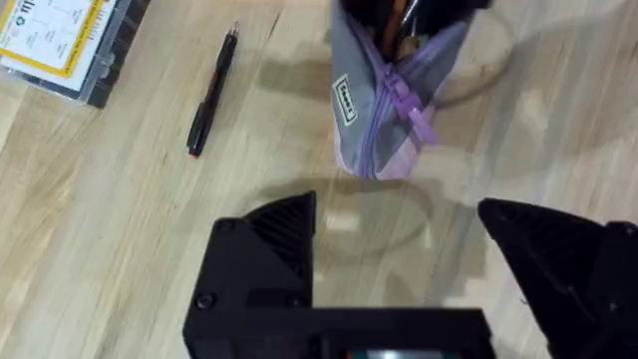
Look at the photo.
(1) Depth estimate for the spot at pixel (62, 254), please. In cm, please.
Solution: 36.8 centimetres
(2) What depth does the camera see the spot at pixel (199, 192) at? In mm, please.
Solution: 362 millimetres
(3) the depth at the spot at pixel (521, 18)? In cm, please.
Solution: 35.2 centimetres
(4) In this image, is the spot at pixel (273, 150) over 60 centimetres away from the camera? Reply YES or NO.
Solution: NO
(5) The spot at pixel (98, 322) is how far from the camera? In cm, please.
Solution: 35.8 centimetres
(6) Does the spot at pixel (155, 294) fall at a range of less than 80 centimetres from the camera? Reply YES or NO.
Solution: YES
